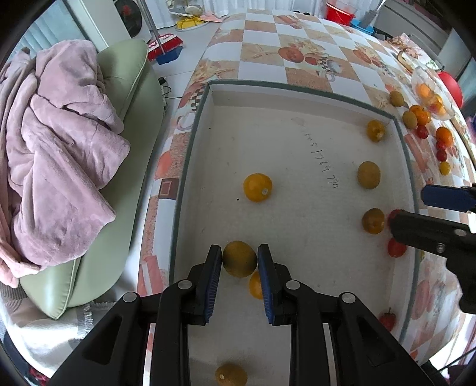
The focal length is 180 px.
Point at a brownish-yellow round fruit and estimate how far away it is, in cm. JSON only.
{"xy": [238, 257], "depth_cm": 11.2}
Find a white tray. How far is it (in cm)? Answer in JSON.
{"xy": [250, 128], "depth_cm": 16.6}
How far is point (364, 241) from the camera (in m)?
0.137
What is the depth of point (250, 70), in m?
0.196
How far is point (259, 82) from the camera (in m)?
0.144
